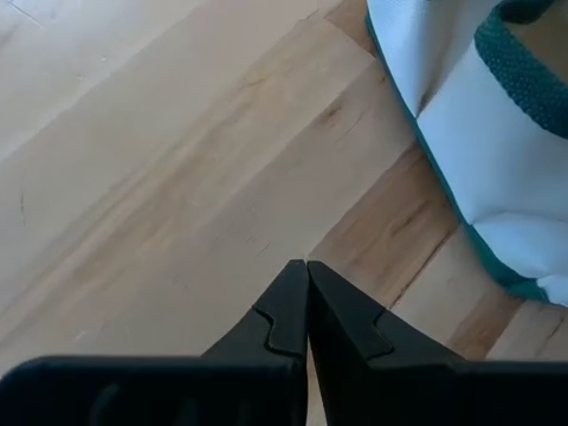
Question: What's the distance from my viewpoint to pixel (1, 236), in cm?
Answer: approximately 16.8 cm

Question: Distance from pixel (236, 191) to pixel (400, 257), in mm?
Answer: approximately 84 mm

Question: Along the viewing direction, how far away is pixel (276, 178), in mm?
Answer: approximately 187 mm

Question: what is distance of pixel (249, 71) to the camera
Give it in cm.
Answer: approximately 20.2 cm

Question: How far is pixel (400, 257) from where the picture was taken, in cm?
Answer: approximately 18.3 cm

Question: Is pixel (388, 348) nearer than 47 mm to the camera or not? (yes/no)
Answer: no

